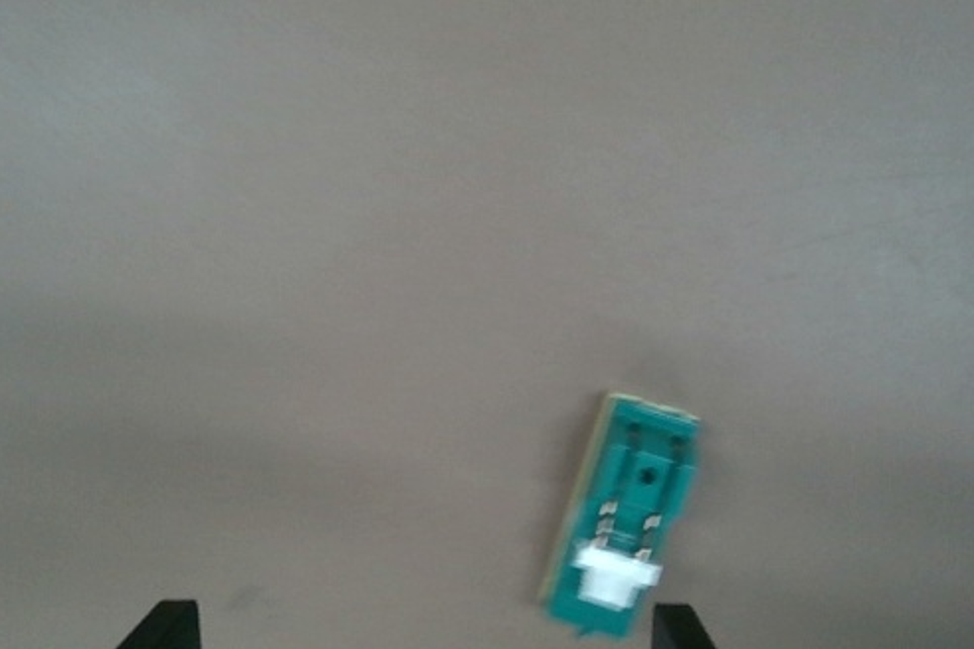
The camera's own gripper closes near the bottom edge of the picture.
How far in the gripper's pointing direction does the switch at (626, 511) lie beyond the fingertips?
8 in
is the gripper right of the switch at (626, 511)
No
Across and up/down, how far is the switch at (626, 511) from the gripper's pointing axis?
3 in to the right; 1 in down
